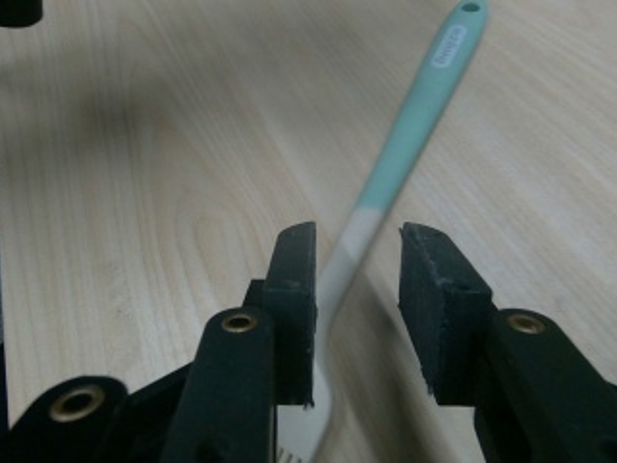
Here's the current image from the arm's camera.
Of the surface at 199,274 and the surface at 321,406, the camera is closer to the surface at 321,406.
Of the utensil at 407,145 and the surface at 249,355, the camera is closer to the surface at 249,355.
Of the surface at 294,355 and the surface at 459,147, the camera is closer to the surface at 294,355.
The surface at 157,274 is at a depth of 5.3 inches.
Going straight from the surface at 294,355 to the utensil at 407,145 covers 3.4 inches.
